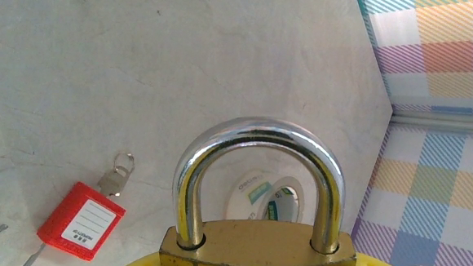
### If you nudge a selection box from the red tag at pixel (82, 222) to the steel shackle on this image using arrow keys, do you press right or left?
right

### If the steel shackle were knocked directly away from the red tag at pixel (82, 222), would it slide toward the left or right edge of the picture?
right

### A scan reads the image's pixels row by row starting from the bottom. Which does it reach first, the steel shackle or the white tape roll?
the white tape roll

